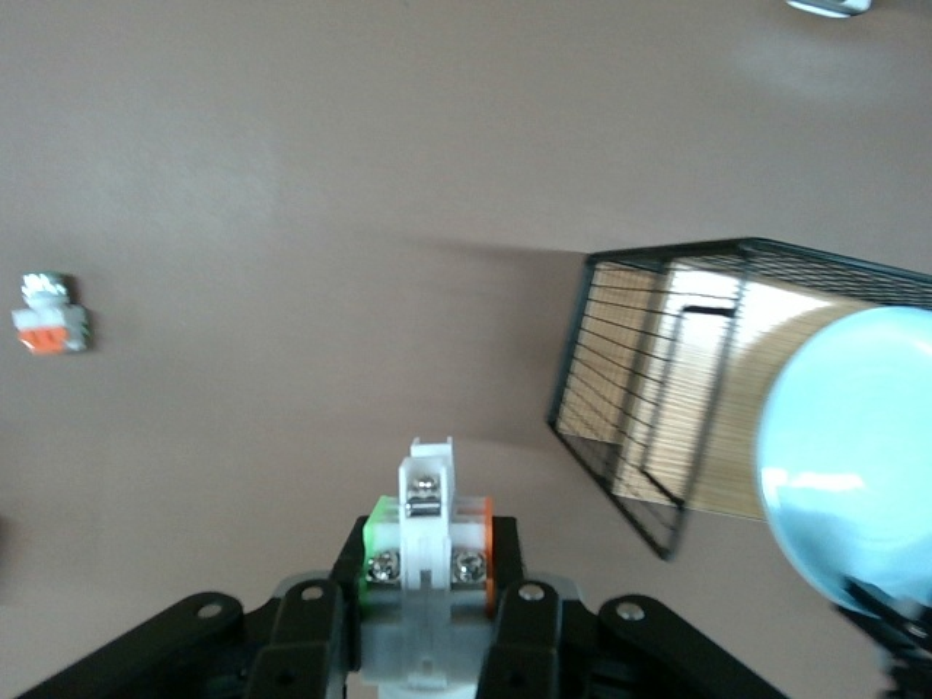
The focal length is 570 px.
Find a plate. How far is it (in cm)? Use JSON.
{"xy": [846, 415], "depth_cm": 35.7}
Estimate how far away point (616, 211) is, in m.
0.484
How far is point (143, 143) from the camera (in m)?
0.451
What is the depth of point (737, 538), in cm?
53.9
